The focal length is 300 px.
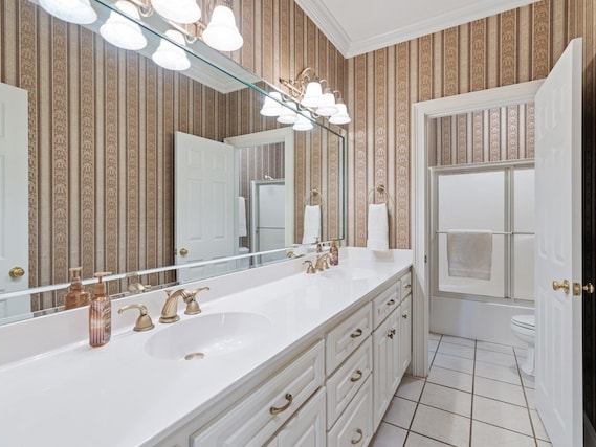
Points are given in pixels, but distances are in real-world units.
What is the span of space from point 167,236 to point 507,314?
2.97m

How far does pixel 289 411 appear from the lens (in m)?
0.84

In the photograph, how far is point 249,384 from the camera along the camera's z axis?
0.71 meters

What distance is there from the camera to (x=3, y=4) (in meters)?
0.73

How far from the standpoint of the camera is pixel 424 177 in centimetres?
223

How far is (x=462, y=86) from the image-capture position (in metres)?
2.14

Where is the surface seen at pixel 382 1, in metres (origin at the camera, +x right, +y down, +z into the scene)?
(0.55, -1.45, 1.99)

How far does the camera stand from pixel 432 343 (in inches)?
111

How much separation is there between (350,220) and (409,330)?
3.05 ft

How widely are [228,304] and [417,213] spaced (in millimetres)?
1587

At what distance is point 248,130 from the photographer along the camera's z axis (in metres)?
1.51

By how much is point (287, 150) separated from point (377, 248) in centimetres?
102

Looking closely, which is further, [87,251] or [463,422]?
[463,422]

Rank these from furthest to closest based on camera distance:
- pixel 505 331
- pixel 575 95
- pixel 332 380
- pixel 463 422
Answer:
pixel 505 331 → pixel 463 422 → pixel 575 95 → pixel 332 380

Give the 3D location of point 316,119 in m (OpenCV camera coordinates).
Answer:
(0.13, -0.74, 2.19)

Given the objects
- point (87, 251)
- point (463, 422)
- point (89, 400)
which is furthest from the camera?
point (463, 422)

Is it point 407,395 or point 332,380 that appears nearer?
point 332,380

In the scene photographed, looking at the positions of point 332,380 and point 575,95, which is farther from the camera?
point 575,95

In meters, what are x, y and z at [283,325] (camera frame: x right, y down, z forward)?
(-0.05, 0.33, 0.98)

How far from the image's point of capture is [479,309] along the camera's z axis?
2849 mm

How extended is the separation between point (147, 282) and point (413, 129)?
6.68 feet

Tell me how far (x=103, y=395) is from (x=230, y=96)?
1.23 meters

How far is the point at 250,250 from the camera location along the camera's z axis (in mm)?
1574
